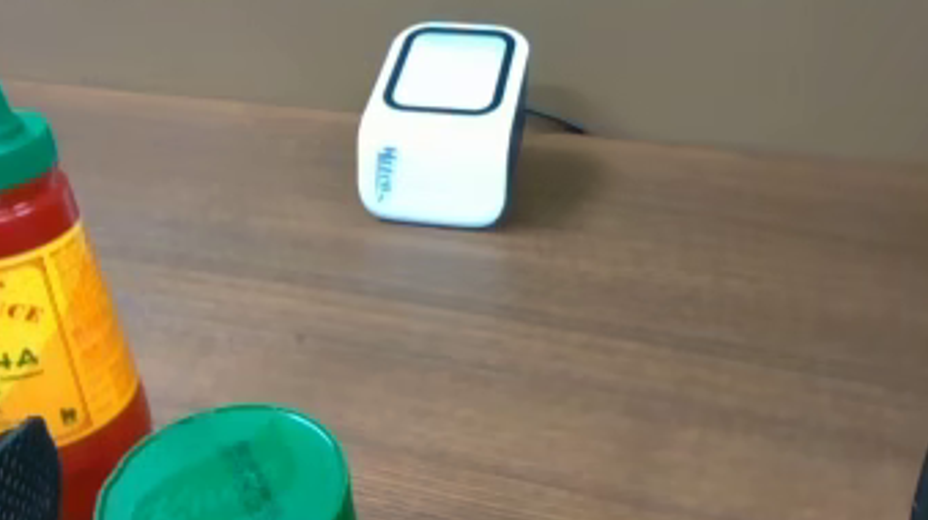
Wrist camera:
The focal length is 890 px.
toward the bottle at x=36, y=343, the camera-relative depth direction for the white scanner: closer
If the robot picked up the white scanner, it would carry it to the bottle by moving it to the left in the frame.
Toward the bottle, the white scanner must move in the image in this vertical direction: down.
